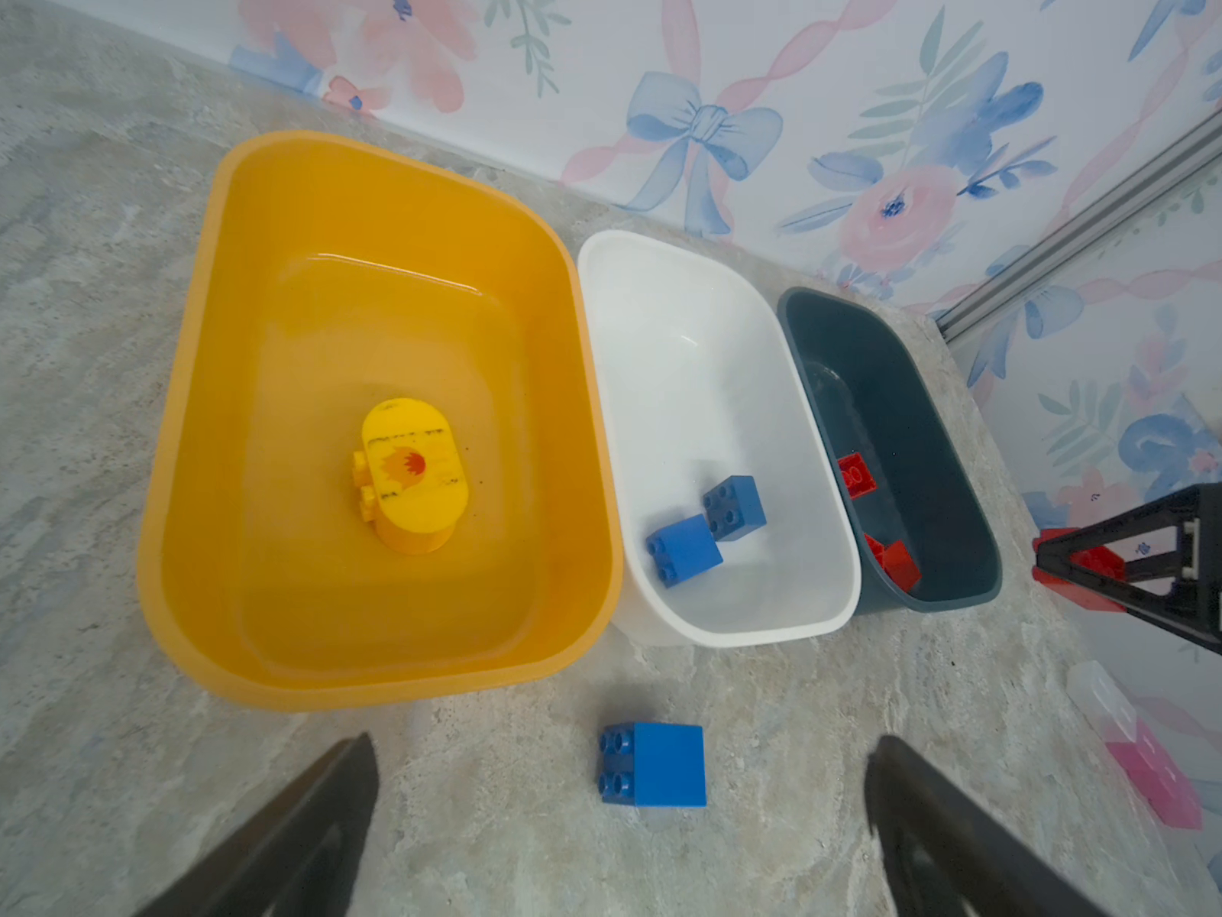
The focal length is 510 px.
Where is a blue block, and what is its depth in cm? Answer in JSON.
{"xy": [649, 753], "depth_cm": 23.3}
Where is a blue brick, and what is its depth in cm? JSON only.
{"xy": [685, 552], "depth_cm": 30.6}
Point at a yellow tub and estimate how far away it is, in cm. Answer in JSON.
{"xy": [384, 281], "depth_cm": 29.9}
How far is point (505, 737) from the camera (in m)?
0.237
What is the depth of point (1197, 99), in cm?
50.7
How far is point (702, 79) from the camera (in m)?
0.407
